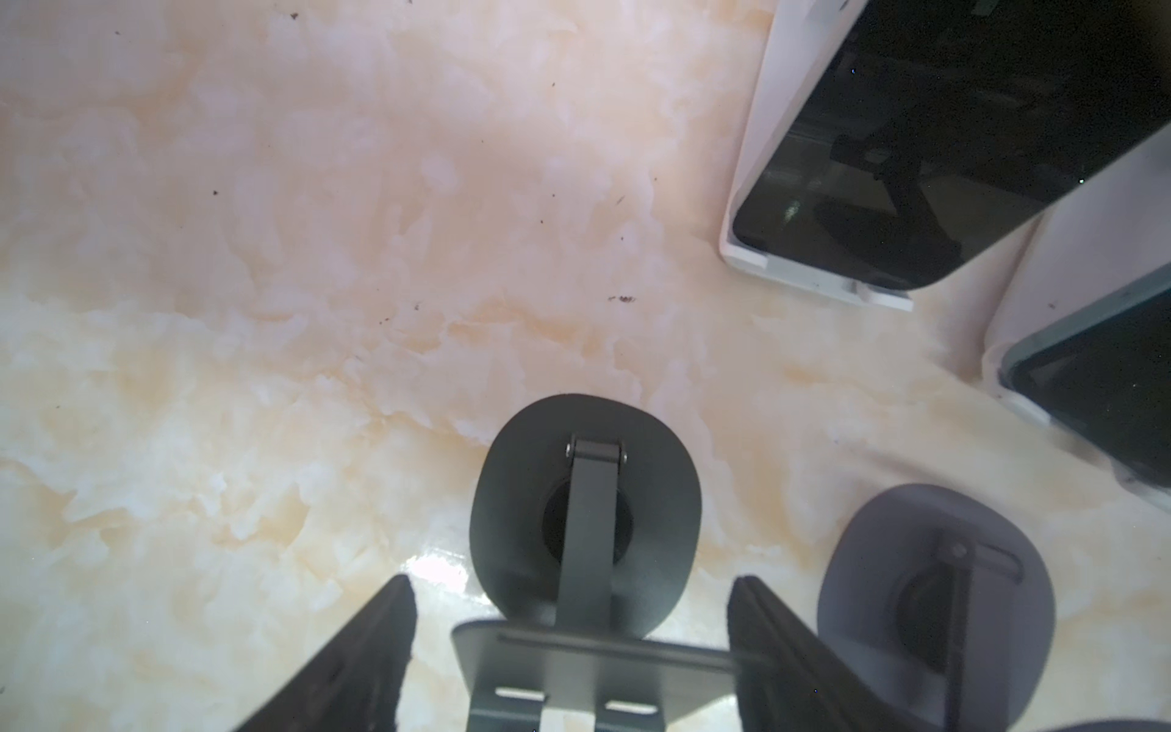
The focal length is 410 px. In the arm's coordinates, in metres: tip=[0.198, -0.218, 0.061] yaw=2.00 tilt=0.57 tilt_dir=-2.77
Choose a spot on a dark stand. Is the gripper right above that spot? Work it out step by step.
Dark stand: at (526, 495)
Spot straight below the gripper: (560, 532)
Gap right in the picture: about -0.013 m
Gap up in the picture: about 0.013 m
Picture right, in the arm's axes = (cos(yaw), sin(yaw)) = (cos(2.00), sin(2.00)) = (-0.416, 0.909)
Picture up, in the arm's axes = (-sin(yaw), cos(yaw)) = (-0.909, -0.416)
Move = gap right * picture right + gap up * picture up = -0.013 * (-0.416, 0.909) + 0.013 * (-0.909, -0.416) = (-0.006, -0.017) m
Goal = tip + move = (0.198, -0.218) + (-0.006, -0.017) = (0.192, -0.235) m
Distance to move = sqrt((-0.006)^2 + (-0.017)^2) = 0.018 m
Lined up (within 0.02 m)? 0.018 < 0.02, so yes
